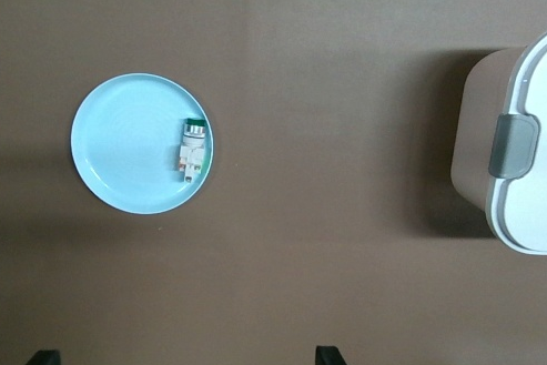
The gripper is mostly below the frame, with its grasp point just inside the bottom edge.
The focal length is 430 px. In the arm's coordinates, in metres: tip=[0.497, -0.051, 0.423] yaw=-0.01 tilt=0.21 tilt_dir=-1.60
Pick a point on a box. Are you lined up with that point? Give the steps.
Box: pixel (535, 146)
Spot straight below the gripper: (210, 151)
Offset right in the picture ≈ 0.326 m
Offset up in the picture ≈ 0.024 m
Picture right, in the arm's axes = (cos(yaw), sin(yaw)) = (cos(-0.01), sin(-0.01)) = (1.000, -0.010)
Picture up, in the arm's axes = (-sin(yaw), cos(yaw)) = (0.010, 1.000)
Move = offset right * picture right + offset up * picture up = 0.326 * (1.000, -0.010) + 0.024 * (0.010, 1.000) = (0.326, 0.021) m
New position = tip + move = (0.497, -0.051) + (0.326, 0.021) = (0.823, -0.030) m
Length of the move = sqrt(0.326^2 + 0.021^2) = 0.327 m
Lined up (within 0.02 m)? 0.327 >= 0.02, so no
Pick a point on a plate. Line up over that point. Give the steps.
Plate: pixel (125, 146)
Spot straight below the gripper: (210, 151)
Offset right in the picture ≈ -0.113 m
Offset up in the picture ≈ 0.004 m
Picture right, in the arm's axes = (cos(yaw), sin(yaw)) = (cos(-0.01), sin(-0.01)) = (1.000, -0.010)
Picture up, in the arm's axes = (-sin(yaw), cos(yaw)) = (0.010, 1.000)
Move = offset right * picture right + offset up * picture up = -0.113 * (1.000, -0.010) + 0.004 * (0.010, 1.000) = (-0.113, 0.005) m
New position = tip + move = (0.497, -0.051) + (-0.113, 0.005) = (0.384, -0.046) m
Length of the move = sqrt((-0.113)^2 + 0.005^2) = 0.113 m
Lined up before moving (within 0.02 m)? 0.113 >= 0.02, so no
